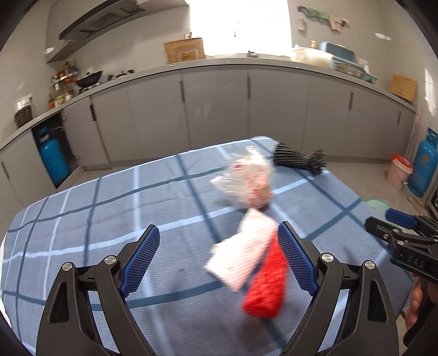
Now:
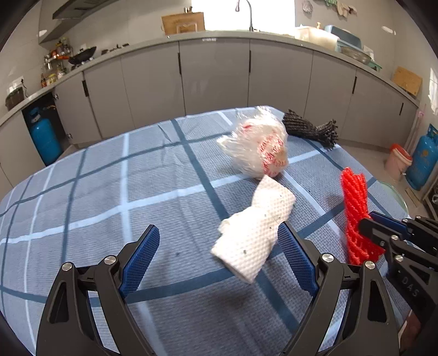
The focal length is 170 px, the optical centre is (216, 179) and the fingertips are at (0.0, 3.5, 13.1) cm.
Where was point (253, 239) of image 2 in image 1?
[237, 258]
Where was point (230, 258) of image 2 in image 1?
[220, 272]
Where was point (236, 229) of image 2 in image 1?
[224, 251]
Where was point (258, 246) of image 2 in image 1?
[242, 263]
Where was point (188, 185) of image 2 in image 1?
[189, 215]
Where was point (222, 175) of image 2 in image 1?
[217, 207]
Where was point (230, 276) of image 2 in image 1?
[220, 287]
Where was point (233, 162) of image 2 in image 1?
[226, 196]
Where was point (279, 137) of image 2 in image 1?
[264, 174]
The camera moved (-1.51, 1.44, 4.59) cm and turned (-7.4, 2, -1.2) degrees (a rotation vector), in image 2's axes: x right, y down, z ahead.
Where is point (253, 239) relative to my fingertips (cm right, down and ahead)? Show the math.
Match in image 1: (237, 258)
Lens distortion: small
Corrected for the turn = (237, 258) rotated by (7.4, -2, 1.2) degrees = (229, 233)
Shift in x = 229 - 253 = -24 px
Pixels from centre = 229 - 216 = 13 px
Depth = (focal length * move right - pixels from centre * move ahead) / shift = (170 * (-1.51) - 13 * 4.59) / (-24) = (-256.7 - 59.67) / (-24) = -316.37 / (-24) = 13.2 cm
Right of the camera ≈ 3.0 cm
Down from the camera ≈ 4.9 cm
Offset = (right, down, depth) - fingertips = (3.0, 4.9, 13.2) - (0.0, 3.5, 13.1) = (3.0, 1.4, 0.1) cm
Between the fingers? maybe
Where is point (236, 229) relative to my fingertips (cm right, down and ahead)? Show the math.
Match in image 1: (224, 251)
Lens distortion: small
Corrected for the turn = (224, 251) rotated by (7.4, -2, 1.2) degrees = (217, 226)
Shift in x = 217 - 236 = -19 px
Pixels from centre = 217 - 216 = 1 px
Depth = (focal length * move right - pixels from centre * move ahead) / shift = (170 * (-1.51) - 1 * 4.59) / (-19) = (-256.7 - 4.59) / (-19) = -261.29 / (-19) = 13.8 cm
Right of the camera = (x - centre x) * depth / focal length = (236 - 216) * 13.8 / 170 = 1.6 cm
Down from the camera = (y - centre y) * depth / focal length = (229 - 179) * 13.8 / 170 = 4.1 cm
Offset = (right, down, depth) - fingertips = (1.6, 4.1, 13.8) - (0.0, 3.5, 13.1) = (1.6, 0.6, 0.7) cm
Between the fingers? maybe
